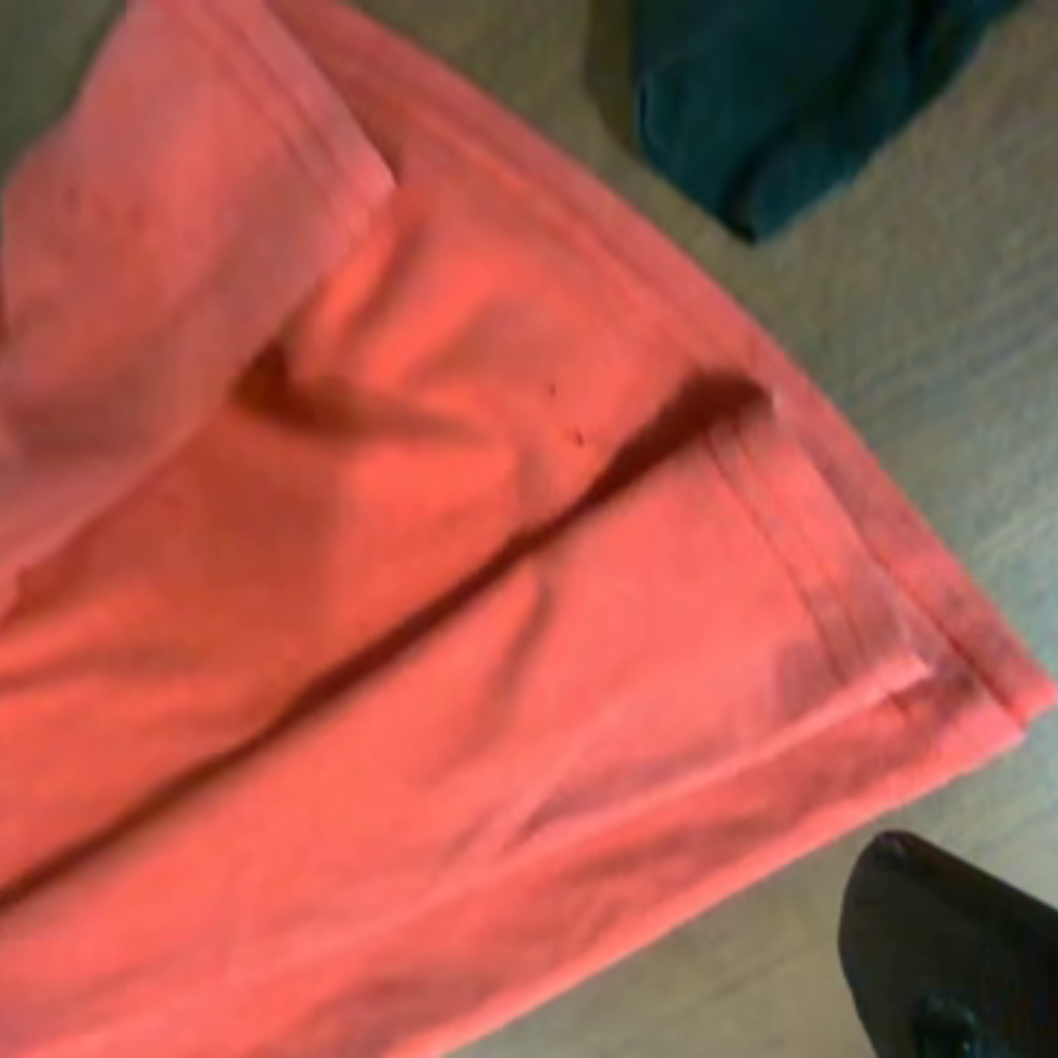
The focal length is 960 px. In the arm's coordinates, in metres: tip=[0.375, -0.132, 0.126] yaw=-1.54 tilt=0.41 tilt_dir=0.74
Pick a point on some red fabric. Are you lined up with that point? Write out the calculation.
Red fabric: pixel (333, 571)
Where the gripper would land: (557, 610)
Offset right in the image ≈ -0.055 m
Offset up in the image ≈ 0.007 m
Image right, in the arm's axes = (cos(yaw), sin(yaw)) = (cos(-1.54), sin(-1.54)) = (0.031, -1.000)
Image up, in the arm's axes = (-sin(yaw), cos(yaw)) = (1.000, 0.031)
Move = offset right × image right + offset up × image up = -0.055 × (0.031, -1.000) + 0.007 × (1.000, 0.031) = (0.005, 0.055) m
Goal = tip + move = (0.375, -0.132) + (0.005, 0.055) = (0.380, -0.077) m
Length of the move = √(0.005² + 0.055²) = 0.055 m
Lined up (within 0.02 m)? 0.055 ≥ 0.02, so no
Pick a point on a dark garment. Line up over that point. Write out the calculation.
Dark garment: pixel (783, 83)
Where the gripper would land: (557, 610)
Offset right in the image ≈ 0.043 m
Offset up in the image ≈ 0.112 m
Image right, in the arm's axes = (cos(yaw), sin(yaw)) = (cos(-1.54), sin(-1.54)) = (0.031, -1.000)
Image up, in the arm's axes = (-sin(yaw), cos(yaw)) = (1.000, 0.031)
Move = offset right × image right + offset up × image up = 0.043 × (0.031, -1.000) + 0.112 × (1.000, 0.031) = (0.113, -0.040) m
Goal = tip + move = (0.375, -0.132) + (0.113, -0.040) = (0.488, -0.172) m
Length of the move = √(0.113² + (-0.040)²) = 0.120 m
Lined up before moving (within 0.02 m)? 0.120 ≥ 0.02, so no
